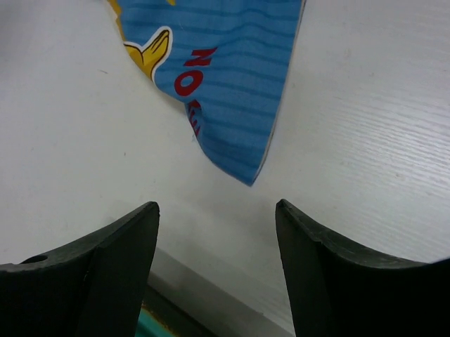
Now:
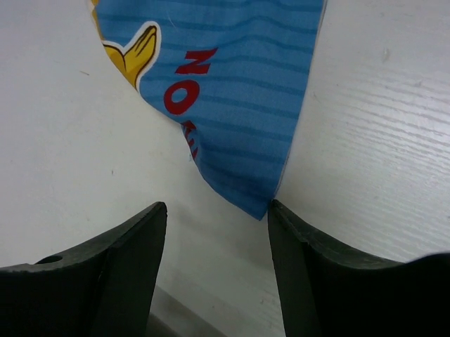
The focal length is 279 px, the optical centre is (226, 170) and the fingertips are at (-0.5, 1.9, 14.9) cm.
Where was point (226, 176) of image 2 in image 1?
[223, 145]
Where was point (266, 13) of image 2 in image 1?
[255, 21]
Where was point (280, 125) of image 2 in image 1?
[266, 105]
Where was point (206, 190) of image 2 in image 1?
[205, 163]
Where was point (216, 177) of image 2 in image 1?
[215, 147]
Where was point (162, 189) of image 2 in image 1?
[167, 166]
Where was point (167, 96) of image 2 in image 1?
[177, 82]
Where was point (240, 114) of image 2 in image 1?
[235, 95]
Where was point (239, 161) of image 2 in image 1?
[233, 133]
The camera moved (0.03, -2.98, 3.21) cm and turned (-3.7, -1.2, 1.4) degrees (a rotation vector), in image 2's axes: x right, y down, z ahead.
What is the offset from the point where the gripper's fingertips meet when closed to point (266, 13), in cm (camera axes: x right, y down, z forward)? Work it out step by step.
Same point in image 1: (255, 21)
Lens distortion: small, but there's too little parallax to triangulate reliably
Estimated depth ≈ 14.6 cm
Right of the camera = (x - centre x) × depth / focal length = (266 - 226) × 14.6 / 279 = 2.1 cm
Down from the camera = (y - centre y) × depth / focal length = (13 - 170) × 14.6 / 279 = -8.2 cm
From the fingertips = (right, down, depth) - fingertips = (2.1, -8.2, 14.6) - (-0.5, 1.9, 14.9) = (2.6, -10.1, -0.3) cm
Between the fingers? no
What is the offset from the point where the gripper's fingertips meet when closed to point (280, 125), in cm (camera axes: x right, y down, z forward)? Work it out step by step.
Same point in image 1: (266, 105)
Lens distortion: small
Without the rotation = (266, 105) rotated by (3.7, 1.2, -1.4) degrees = (271, 84)
Parallax in y = 84 - 125 = -41 px
Pixels from centre = 84 - 170 = -86 px
Depth = (focal length × move down - pixels from centre × move ahead) / parallax = (279 × (-2.98) - (-86) × 3.21) / (-41) = (-831.42 - (-276.06)) / (-41) = -555.36 / (-41) = 13.5 cm
Right of the camera = (x - centre x) × depth / focal length = (280 - 226) × 13.5 / 279 = 2.6 cm
Down from the camera = (y - centre y) × depth / focal length = (125 - 170) × 13.5 / 279 = -2.2 cm
From the fingertips = (right, down, depth) - fingertips = (2.6, -2.2, 13.5) - (-0.5, 1.9, 14.9) = (3.1, -4.1, -1.4) cm
Between the fingers? no
